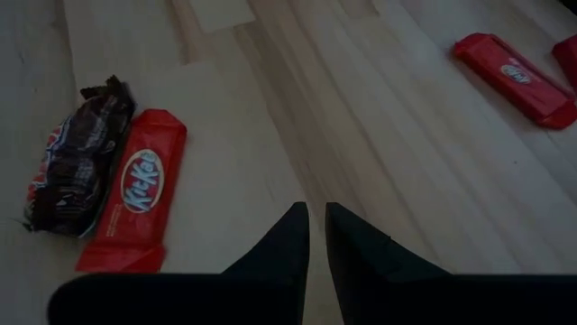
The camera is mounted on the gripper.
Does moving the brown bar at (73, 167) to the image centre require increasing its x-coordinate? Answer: yes
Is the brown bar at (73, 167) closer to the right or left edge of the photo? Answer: left
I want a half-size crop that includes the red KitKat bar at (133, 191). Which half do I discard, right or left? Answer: right
